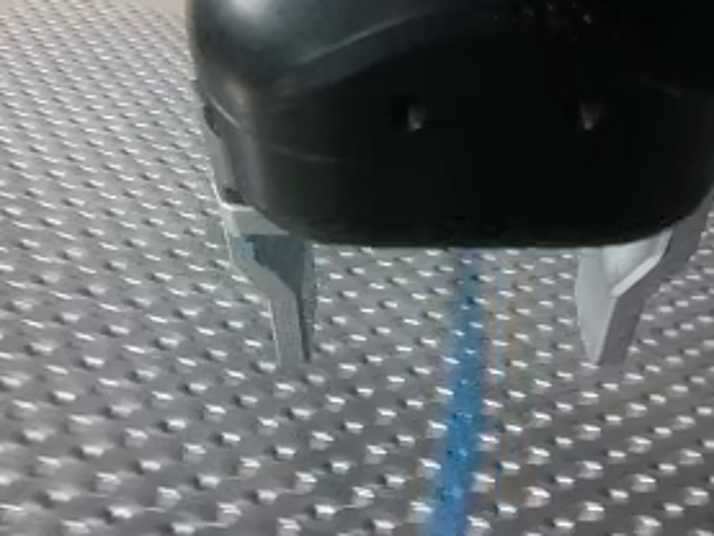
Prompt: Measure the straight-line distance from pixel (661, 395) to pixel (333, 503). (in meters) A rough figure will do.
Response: 0.16 m

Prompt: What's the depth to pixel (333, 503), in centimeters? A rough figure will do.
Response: 26 cm

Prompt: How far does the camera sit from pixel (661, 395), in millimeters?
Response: 330 mm

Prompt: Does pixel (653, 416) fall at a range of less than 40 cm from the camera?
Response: yes

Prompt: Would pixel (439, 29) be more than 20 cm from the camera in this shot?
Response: no

